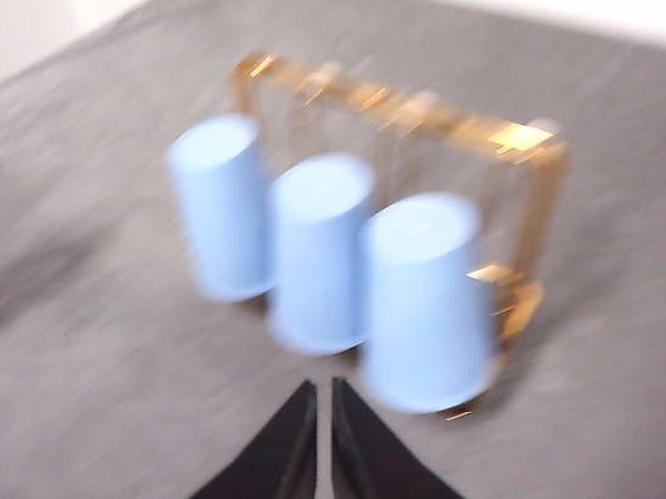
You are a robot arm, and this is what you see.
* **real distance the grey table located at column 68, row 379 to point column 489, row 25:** 0.636 meters
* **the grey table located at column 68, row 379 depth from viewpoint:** 0.430 meters
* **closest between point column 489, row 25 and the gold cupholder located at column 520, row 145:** the gold cupholder located at column 520, row 145
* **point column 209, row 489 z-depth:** 0.078 meters
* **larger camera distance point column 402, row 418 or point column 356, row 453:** point column 402, row 418
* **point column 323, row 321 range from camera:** 0.343 meters
